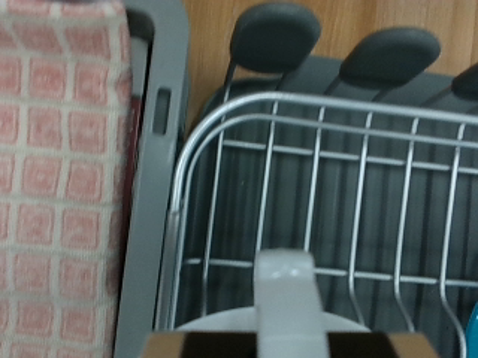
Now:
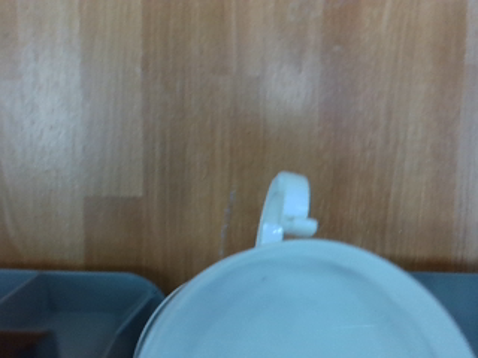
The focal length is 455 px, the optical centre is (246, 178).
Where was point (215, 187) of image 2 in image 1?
[222, 10]
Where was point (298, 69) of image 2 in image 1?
out of view
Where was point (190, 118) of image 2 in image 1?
out of view
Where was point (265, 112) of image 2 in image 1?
out of view
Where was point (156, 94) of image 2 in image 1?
out of view
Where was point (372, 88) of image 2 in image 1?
out of view
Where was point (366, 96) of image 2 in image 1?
out of view
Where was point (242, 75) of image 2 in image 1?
out of view
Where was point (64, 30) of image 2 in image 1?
out of view
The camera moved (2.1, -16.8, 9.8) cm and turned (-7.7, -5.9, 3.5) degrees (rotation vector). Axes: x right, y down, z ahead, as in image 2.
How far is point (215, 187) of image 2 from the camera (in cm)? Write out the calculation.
In image 1: (222, 10)
Lens distortion: small
With the camera's turn undone = (222, 10) rotated by (7.7, 5.9, -3.5) degrees = (256, -63)
Parallax in y = -63 - 187 = -250 px
Pixels from centre = -63 - 178 = -241 px
Depth = (focal length * move down - pixels from centre * move ahead) / parallax = (455 * (-16.8) - (-241) * 9.8) / (-250) = (-7644 - (-2361.8)) / (-250) = -5282.2 / (-250) = 21.1 cm
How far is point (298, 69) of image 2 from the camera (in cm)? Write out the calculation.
In image 1: out of view, so can't triangulate
Depth: about 20.8 cm
